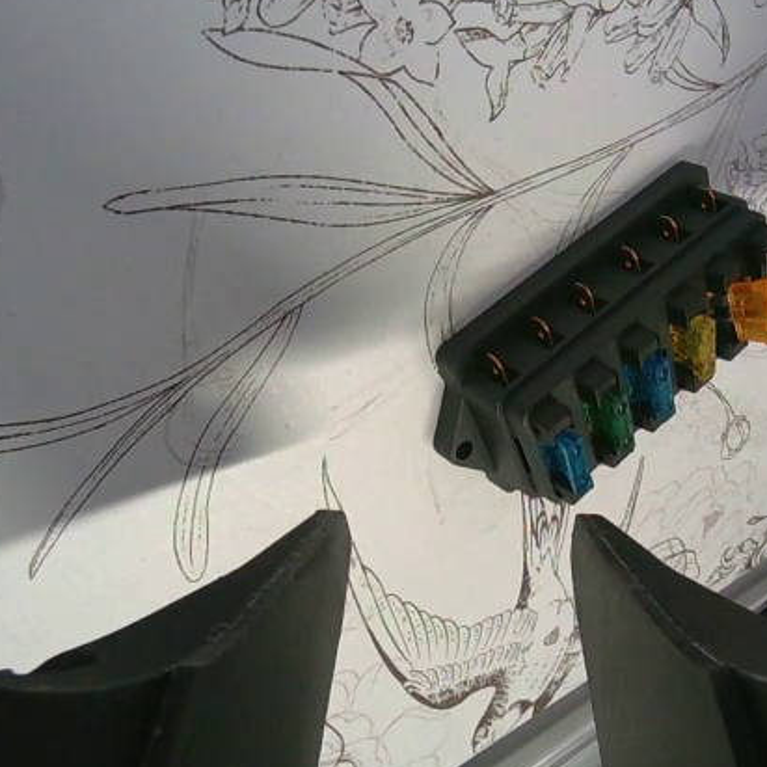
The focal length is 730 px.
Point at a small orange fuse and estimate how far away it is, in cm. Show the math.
Position in the image: (754, 304)
Endpoints: (753, 281), (759, 342)
Size in pixels = sqrt((759 - 753)^2 + (342 - 281)^2) = 61 px
Physical size ≈ 1.6 cm
Distance from the camera = focal length * physical size / size in pixels = 730 * 1.6 / 61 = 19.1 cm
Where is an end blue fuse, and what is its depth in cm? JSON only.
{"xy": [565, 458], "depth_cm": 17.5}
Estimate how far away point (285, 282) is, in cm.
14.6
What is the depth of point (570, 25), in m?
0.161
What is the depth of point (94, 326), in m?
0.128
